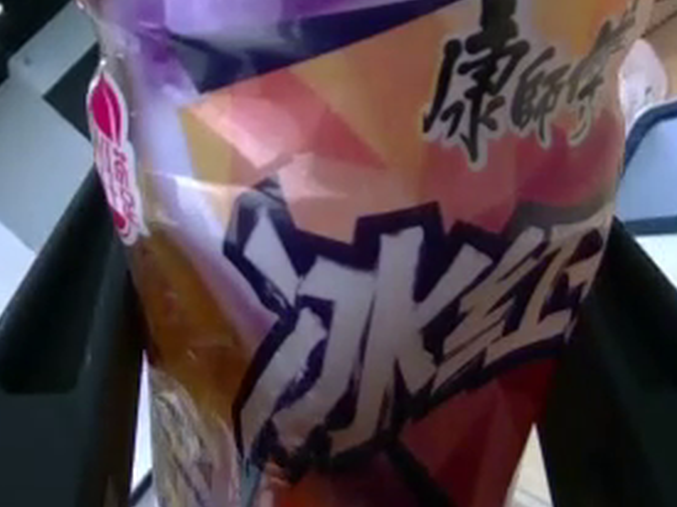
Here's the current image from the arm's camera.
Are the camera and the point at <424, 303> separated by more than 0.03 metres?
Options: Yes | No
Yes
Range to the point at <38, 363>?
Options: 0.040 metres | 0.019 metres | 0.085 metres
0.085 metres
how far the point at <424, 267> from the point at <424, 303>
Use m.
0.004 metres
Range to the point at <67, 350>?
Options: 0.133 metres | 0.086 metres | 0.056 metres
0.086 metres
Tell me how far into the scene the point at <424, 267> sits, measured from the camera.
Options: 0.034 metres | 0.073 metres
0.073 metres
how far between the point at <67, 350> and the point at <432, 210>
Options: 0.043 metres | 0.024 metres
0.043 metres
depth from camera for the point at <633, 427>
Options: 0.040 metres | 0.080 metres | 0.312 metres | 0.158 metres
0.080 metres
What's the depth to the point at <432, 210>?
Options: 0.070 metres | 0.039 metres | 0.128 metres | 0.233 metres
0.070 metres
